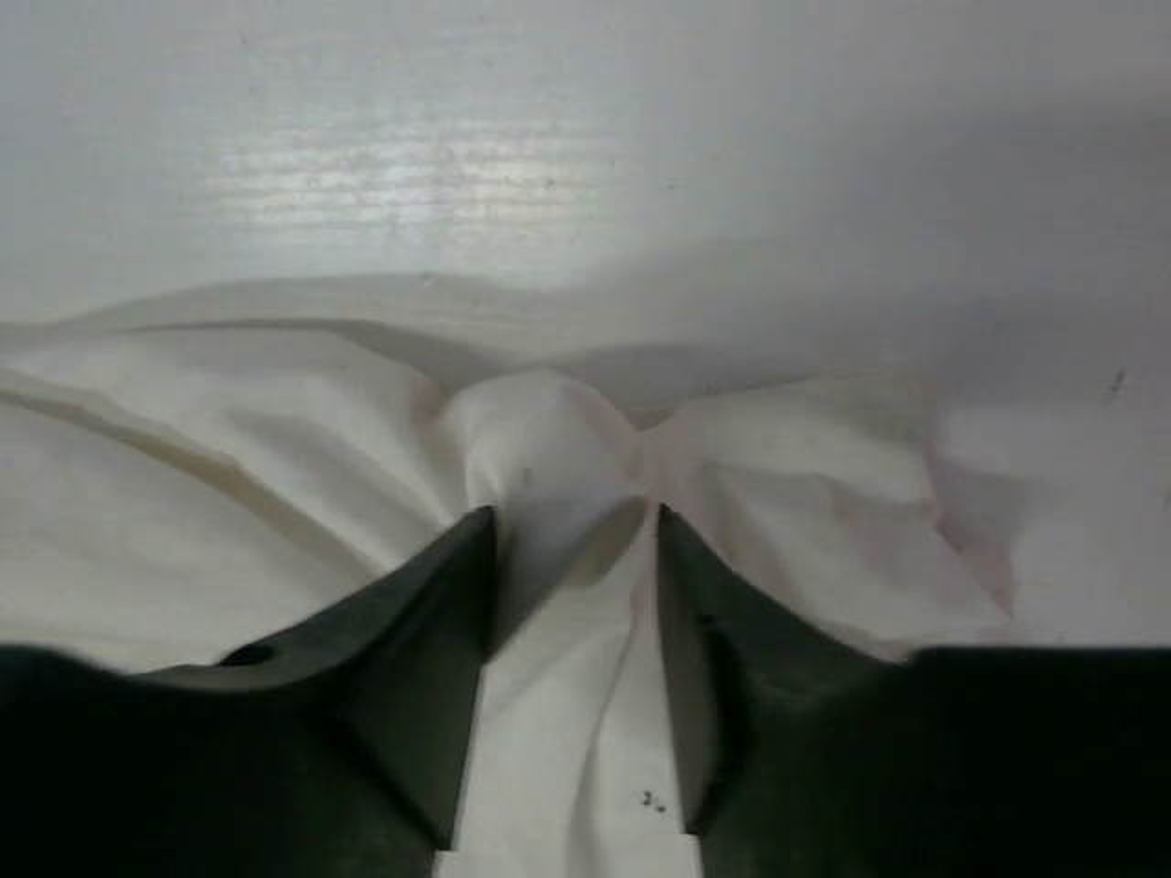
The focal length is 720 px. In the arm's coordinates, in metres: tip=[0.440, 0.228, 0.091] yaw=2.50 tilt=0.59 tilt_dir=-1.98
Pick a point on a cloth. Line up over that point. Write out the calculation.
Cloth: at (209, 483)
Going straight down, the gripper lands at: (574, 524)
Error right in the picture ~ -0.115 m
Error up in the picture ~ -0.013 m, after correcting for the viewing angle (in raw pixels, the point is above the landing spot)
Picture right, in the arm's axes = (cos(yaw), sin(yaw)) = (cos(2.50), sin(2.50)) = (-0.801, 0.598)
Picture up, in the arm's axes = (-sin(yaw), cos(yaw)) = (-0.598, -0.801)
Move = error right * picture right + error up * picture up = -0.115 * (-0.801, 0.598) + (-0.013) * (-0.598, -0.801) = (0.100, -0.058) m
Goal = tip + move = (0.440, 0.228) + (0.100, -0.058) = (0.540, 0.170) m
Distance to move = sqrt(0.100**2 + (-0.058)**2) = 0.116 m
Already lined up (within 0.02 m)? 0.116 >= 0.02, so no
